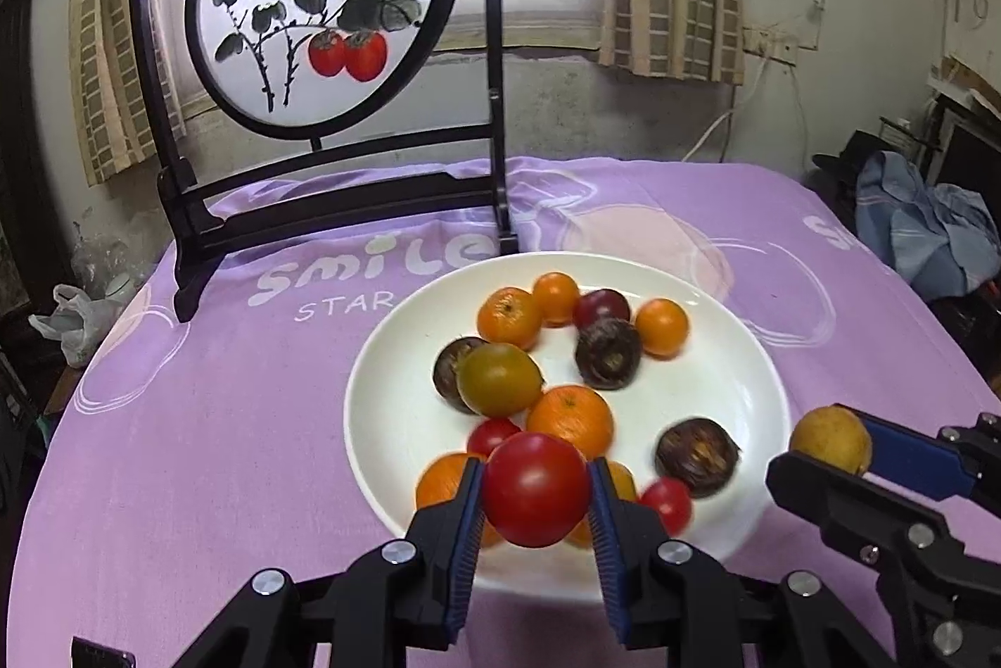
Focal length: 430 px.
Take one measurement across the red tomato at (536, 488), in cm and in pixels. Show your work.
True span ≈ 3.0 cm
Opposite edges: (519, 545), (552, 436)
Apparent span = √((552 − 519)² + (545 − 436)²) = 114 px
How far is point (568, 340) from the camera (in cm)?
29.9
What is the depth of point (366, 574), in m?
0.071
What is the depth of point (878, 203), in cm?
75.2
